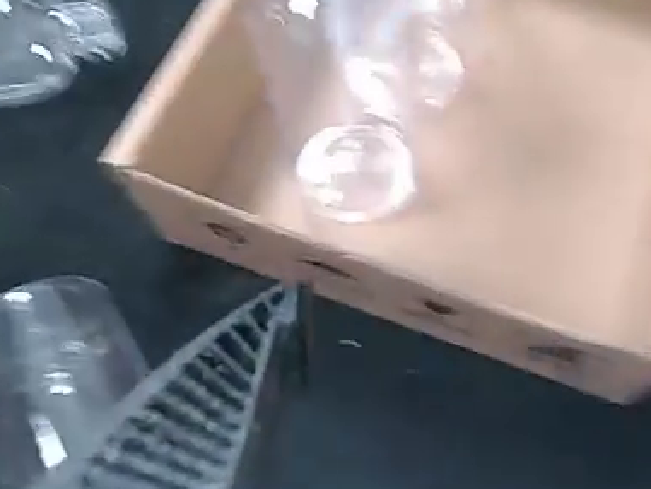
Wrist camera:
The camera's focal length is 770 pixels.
Question: ok so the surface at (445, 366) and the surface at (50, 50), which one is further away from the camera in this shot
Answer: The surface at (50, 50)

Question: What's the z-distance of the surface at (405, 421) from the camera?
Answer: 22.4 cm

Question: Find the depth of the surface at (521, 228).
Answer: 23.9 cm

Question: Is it the case that the surface at (224, 81) is closer to the camera than the surface at (188, 11)? Answer yes or no.
Answer: Yes

Question: Not the pixel distance, the real one: how far is the surface at (188, 11) from the surface at (50, 50)?
Answer: 4.8 cm

Question: Distance between the surface at (521, 228) and the surface at (405, 421) please
Answer: 6.9 cm

Question: I'd like the distance from the camera to the surface at (615, 26).
Answer: 26.1 cm

